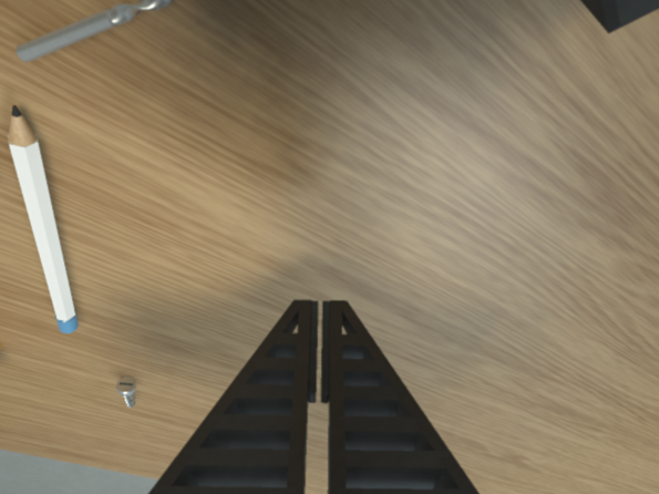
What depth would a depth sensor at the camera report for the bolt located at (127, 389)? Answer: 23.4 cm
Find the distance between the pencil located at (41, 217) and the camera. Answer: 14.1 cm
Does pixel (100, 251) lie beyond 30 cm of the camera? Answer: No
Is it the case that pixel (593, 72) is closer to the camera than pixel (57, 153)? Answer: Yes
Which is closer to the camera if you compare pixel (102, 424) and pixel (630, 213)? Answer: Pixel (630, 213)
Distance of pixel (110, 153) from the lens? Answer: 13.0 cm
